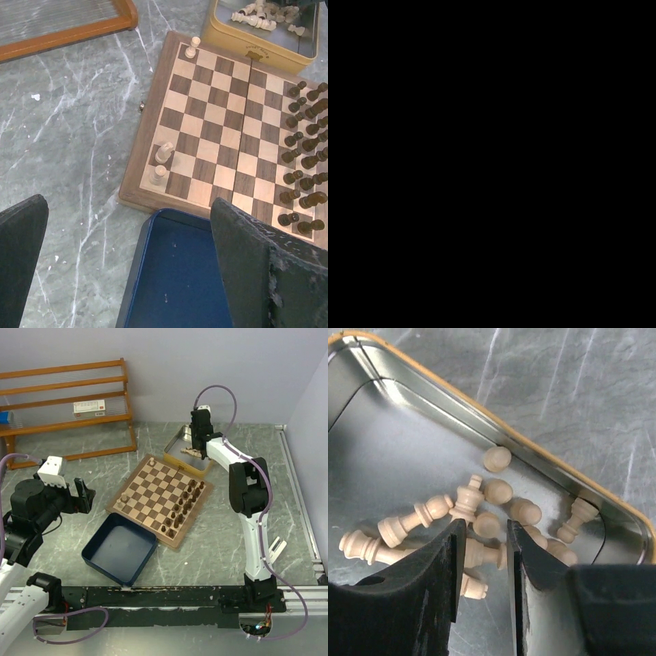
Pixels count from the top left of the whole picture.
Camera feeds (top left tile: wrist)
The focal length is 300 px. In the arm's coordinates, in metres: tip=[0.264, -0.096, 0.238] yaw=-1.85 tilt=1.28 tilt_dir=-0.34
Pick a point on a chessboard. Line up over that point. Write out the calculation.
Chessboard: pixel (213, 116)
Where the gripper would land: (100, 250)
Offset right in the picture ≈ 0.150 m
Offset up in the picture ≈ 0.189 m
Picture right, in the arm's axes = (cos(yaw), sin(yaw)) = (cos(-1.85), sin(-1.85)) = (-0.276, -0.961)
Picture up, in the arm's axes = (-sin(yaw), cos(yaw)) = (0.961, -0.276)
Move = offset right × picture right + offset up × picture up = 0.150 × (-0.276, -0.961) + 0.189 × (0.961, -0.276) = (0.140, -0.196) m
Goal = tip + move = (0.264, -0.096) + (0.140, -0.196) = (0.404, -0.292) m
Distance to move = √(0.140² + (-0.196)²) = 0.241 m
Lined up before moving (within 0.02 m)? 0.241 ≥ 0.02, so no
